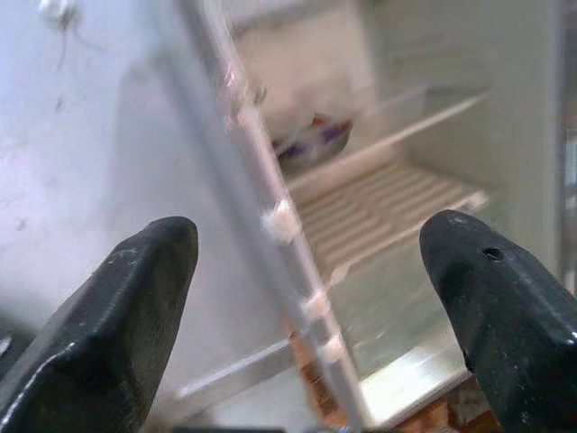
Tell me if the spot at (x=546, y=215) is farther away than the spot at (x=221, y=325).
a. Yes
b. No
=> b
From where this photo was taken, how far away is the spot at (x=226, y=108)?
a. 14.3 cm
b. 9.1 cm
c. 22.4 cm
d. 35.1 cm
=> d
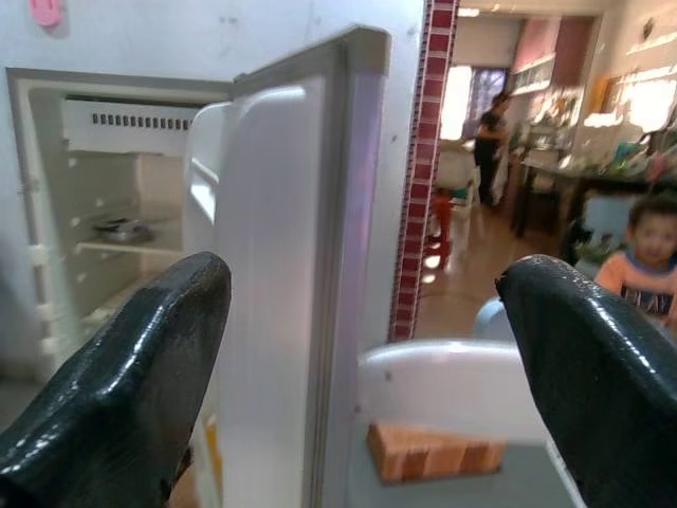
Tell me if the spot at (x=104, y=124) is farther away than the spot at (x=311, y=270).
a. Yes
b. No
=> a
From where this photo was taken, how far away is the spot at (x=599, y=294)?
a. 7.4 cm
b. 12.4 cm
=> a
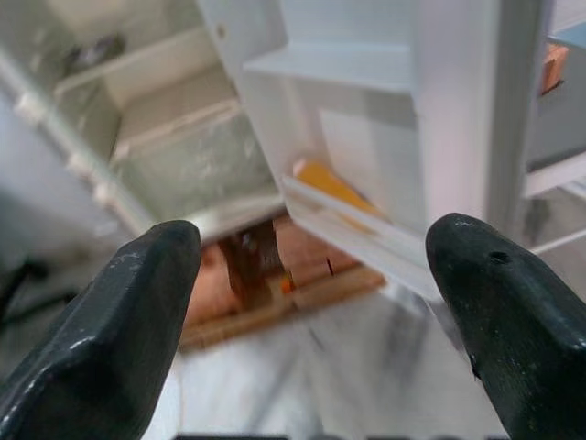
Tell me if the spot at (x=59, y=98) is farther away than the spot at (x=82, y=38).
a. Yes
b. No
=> b
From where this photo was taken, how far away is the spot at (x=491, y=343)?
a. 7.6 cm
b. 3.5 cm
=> a
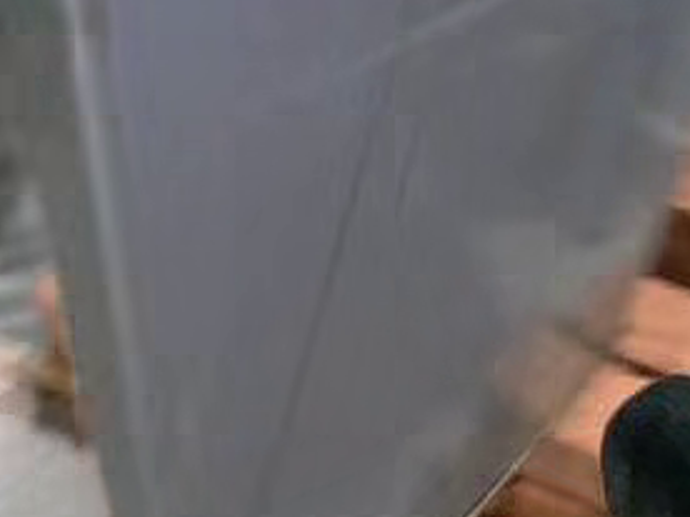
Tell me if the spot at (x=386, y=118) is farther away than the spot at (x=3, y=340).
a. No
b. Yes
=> a
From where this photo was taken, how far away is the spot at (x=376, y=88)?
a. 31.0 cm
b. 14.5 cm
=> a
